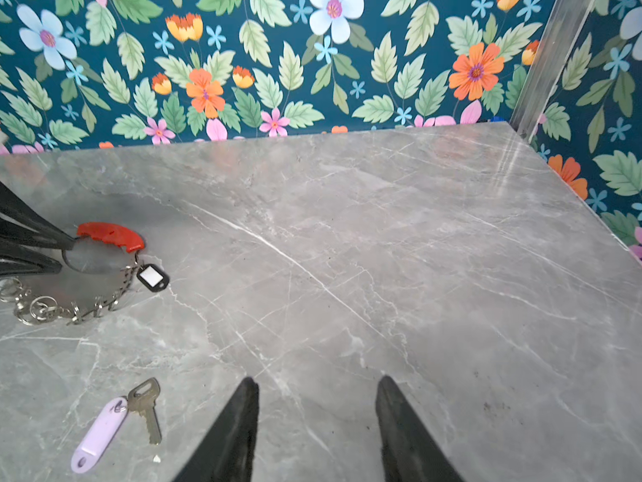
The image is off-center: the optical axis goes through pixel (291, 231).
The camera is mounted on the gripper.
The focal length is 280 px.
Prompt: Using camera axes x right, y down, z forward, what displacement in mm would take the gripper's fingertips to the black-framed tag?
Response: (-183, 6, 234)

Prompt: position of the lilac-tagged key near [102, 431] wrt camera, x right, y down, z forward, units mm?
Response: (-170, 152, 227)

